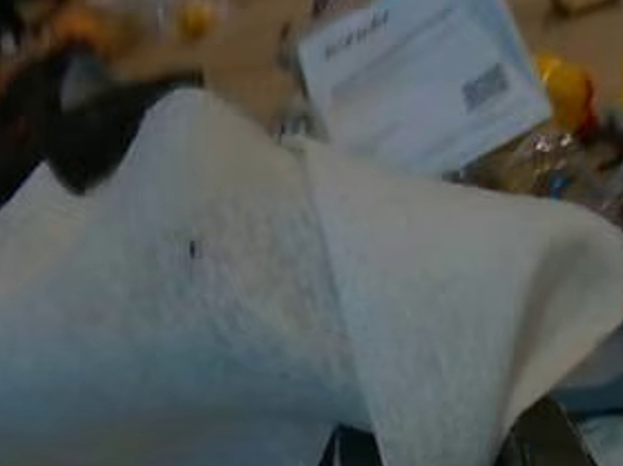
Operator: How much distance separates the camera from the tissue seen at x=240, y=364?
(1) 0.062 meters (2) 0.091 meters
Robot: (2)
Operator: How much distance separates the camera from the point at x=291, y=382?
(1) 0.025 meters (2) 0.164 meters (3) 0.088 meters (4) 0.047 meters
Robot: (3)
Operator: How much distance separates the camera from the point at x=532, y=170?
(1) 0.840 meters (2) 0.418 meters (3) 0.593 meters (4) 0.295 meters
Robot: (4)
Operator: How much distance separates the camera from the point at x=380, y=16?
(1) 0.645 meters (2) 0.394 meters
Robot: (2)
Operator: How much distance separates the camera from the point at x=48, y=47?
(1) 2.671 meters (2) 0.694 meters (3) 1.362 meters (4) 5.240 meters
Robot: (2)
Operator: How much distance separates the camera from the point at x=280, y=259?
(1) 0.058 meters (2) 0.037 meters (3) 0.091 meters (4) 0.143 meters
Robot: (3)
